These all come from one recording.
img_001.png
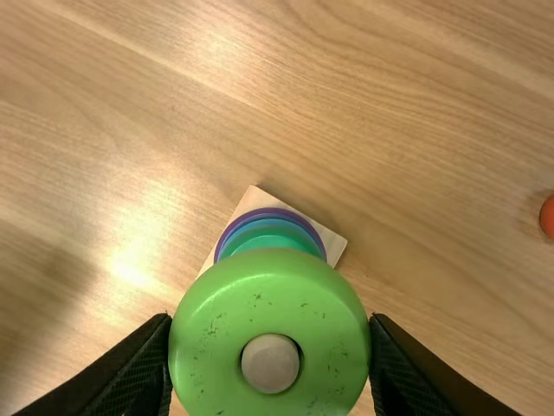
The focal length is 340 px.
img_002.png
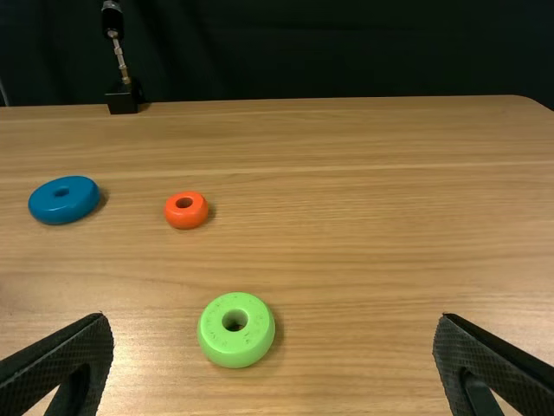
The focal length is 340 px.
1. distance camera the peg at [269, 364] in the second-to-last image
Approx. 8.0 centimetres.
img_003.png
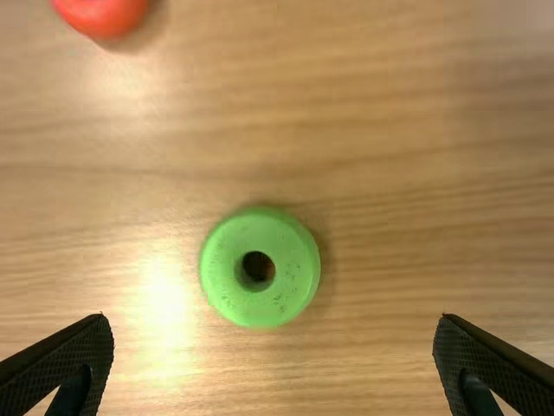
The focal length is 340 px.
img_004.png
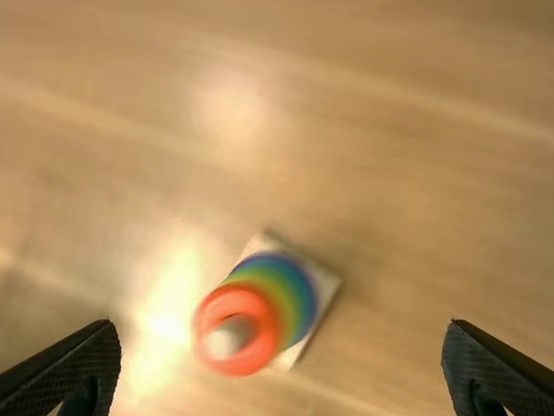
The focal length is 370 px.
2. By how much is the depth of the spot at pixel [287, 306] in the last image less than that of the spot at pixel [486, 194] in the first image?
3.6 centimetres.
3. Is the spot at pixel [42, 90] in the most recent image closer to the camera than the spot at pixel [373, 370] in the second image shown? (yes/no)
No.
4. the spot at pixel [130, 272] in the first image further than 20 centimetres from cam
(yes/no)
Yes.
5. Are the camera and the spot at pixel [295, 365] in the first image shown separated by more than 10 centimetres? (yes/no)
No.
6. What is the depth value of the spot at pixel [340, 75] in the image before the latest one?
Approx. 15.3 centimetres.
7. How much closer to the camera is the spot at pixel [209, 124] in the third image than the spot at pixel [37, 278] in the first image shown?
10.4 centimetres.
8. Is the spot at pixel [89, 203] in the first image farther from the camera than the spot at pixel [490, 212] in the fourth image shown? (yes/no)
No.
